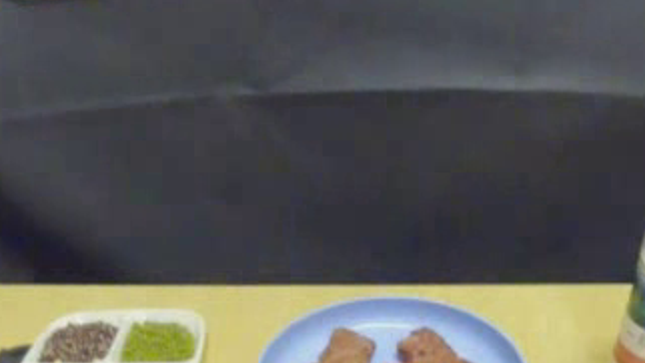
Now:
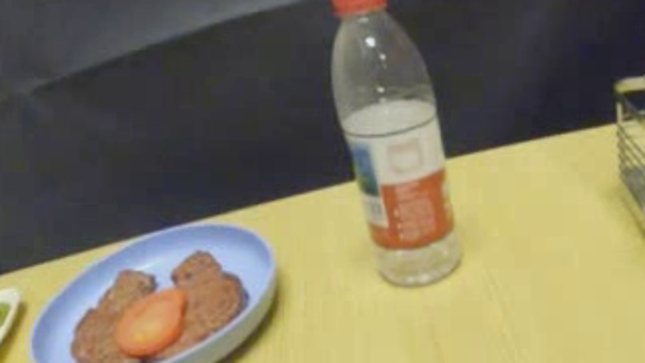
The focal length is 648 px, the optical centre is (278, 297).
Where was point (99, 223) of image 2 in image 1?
[263, 253]
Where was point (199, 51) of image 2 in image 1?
[428, 110]
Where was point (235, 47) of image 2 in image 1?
[463, 116]
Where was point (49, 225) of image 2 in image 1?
[204, 243]
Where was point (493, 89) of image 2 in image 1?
out of view
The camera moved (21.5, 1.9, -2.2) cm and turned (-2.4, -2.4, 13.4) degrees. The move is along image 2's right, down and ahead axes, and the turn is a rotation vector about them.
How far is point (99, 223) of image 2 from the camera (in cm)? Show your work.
Same point in image 1: (263, 253)
Lens distortion: too large to triangulate
Depth by eye ≈ 77.6 cm
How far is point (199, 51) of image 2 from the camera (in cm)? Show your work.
Same point in image 1: (428, 110)
Lens distortion: too large to triangulate
Depth by eye ≈ 66.4 cm
